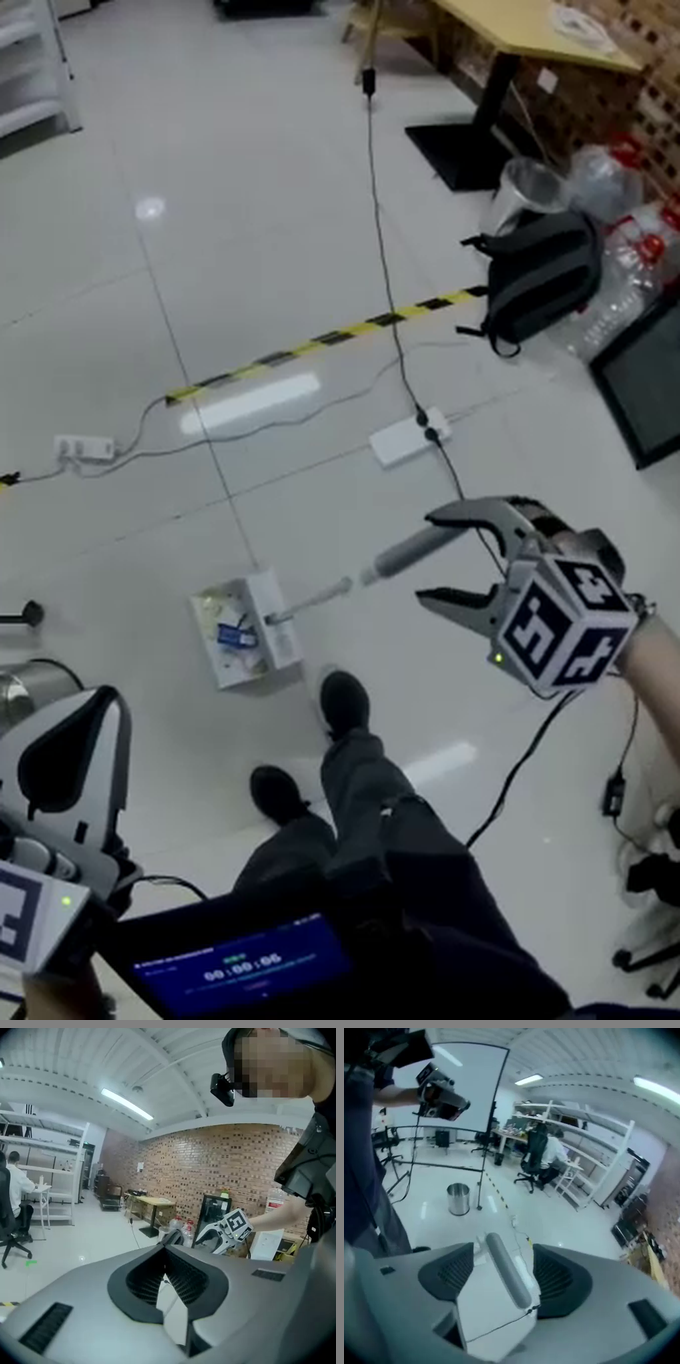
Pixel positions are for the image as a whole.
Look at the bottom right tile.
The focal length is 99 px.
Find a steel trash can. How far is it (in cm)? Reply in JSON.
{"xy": [458, 1198], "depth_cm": 91.4}
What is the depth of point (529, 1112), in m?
2.854
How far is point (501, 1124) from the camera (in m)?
3.512
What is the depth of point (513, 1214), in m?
1.304
